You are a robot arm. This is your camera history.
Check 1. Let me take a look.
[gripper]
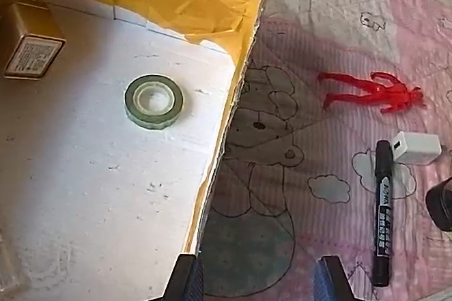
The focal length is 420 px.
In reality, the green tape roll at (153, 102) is 2 inches wide.
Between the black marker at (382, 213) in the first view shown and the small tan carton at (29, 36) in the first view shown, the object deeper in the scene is the black marker.
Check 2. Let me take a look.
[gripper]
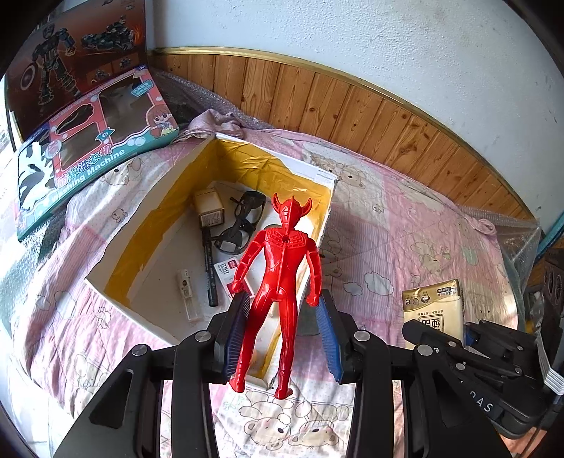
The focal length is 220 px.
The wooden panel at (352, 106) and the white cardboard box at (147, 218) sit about 21 inches from each other.
